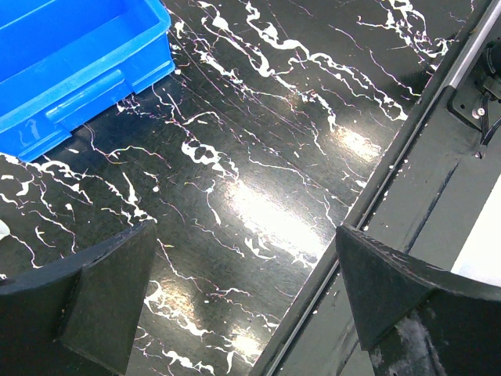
from the fingertips, is the blue bin at (x=77, y=55) under 50 cm away
yes
